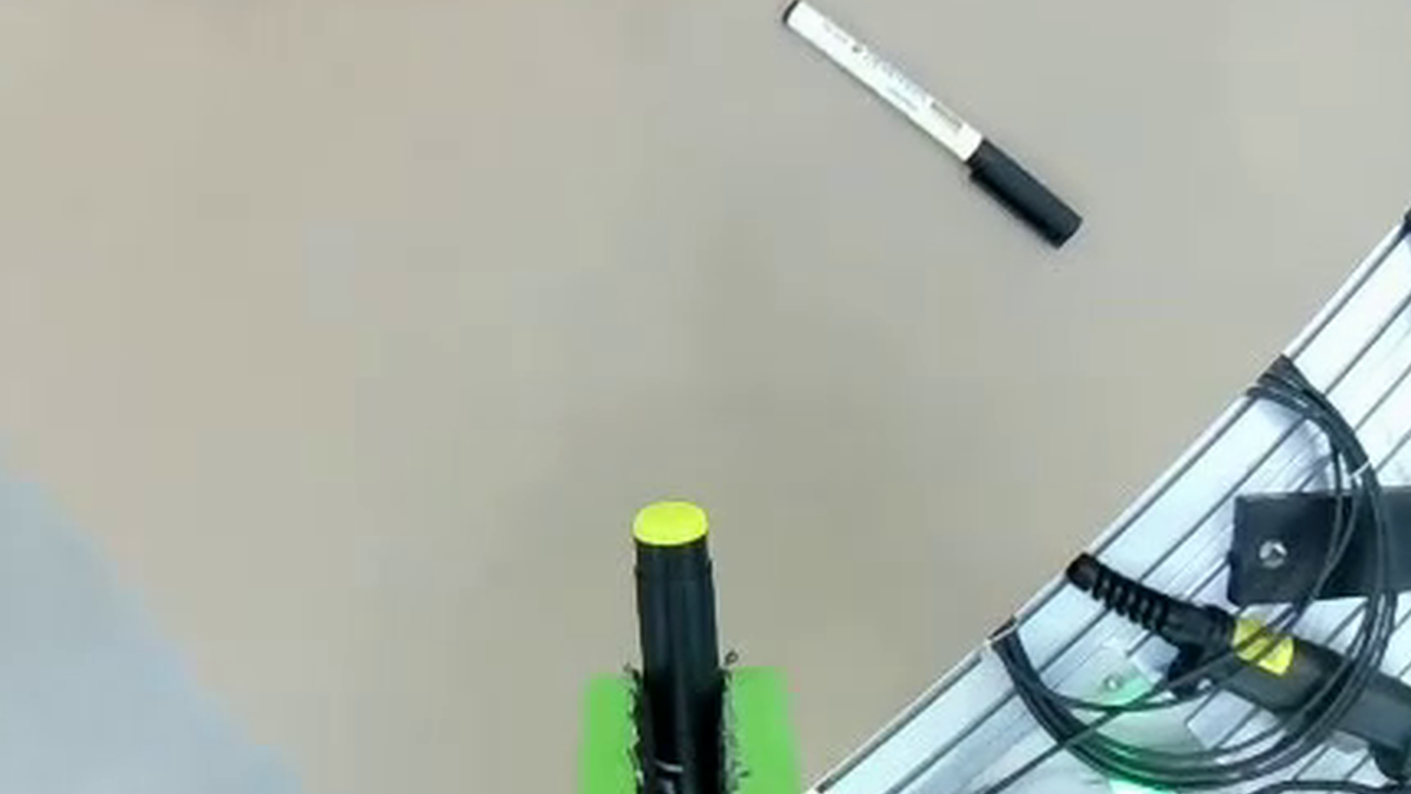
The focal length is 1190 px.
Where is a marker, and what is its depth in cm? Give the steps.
Location: (890, 83)
Endpoints: (792, 3), (1070, 233)
Span in pixels = √((1070 - 792)² + (233 - 3)²) = 361 px
Physical span ≈ 13.7 cm
Distance from the camera = focal length · physical span / span in pixels = 1190 · 13.7 / 361 = 45.2 cm
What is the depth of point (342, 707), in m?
0.505
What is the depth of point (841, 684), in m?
0.477
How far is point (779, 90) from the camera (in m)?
0.440
